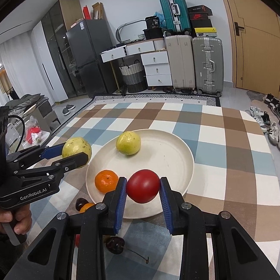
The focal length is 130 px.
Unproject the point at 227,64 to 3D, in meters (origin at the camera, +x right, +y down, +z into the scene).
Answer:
(1.213, -1.090, 1.339)

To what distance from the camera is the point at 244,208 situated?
0.14m

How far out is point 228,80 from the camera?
4.869 feet

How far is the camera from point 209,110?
0.36 metres

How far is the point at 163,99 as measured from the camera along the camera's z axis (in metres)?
1.49

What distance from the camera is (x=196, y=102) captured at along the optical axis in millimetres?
1290

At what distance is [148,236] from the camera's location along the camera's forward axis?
14.9cm

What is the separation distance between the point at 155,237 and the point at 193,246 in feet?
0.45

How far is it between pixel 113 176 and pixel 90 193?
50 millimetres

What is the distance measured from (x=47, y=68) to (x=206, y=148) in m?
3.41

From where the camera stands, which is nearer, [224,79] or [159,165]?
[159,165]

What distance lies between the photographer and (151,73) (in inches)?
61.70

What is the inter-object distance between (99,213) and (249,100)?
6.027 ft

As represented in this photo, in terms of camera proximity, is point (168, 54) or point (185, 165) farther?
point (168, 54)

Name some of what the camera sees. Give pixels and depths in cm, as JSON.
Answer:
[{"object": "red tomato", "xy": [143, 185], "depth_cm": 10.7}, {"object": "cherry", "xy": [115, 245], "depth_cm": 13.0}, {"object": "tangerine", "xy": [106, 181], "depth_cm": 20.0}, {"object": "checked tablecloth", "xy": [233, 151], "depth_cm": 22.6}]

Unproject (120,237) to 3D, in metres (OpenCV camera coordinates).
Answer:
(-0.030, 0.142, 0.155)

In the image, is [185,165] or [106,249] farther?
[185,165]

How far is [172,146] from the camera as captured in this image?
263 mm
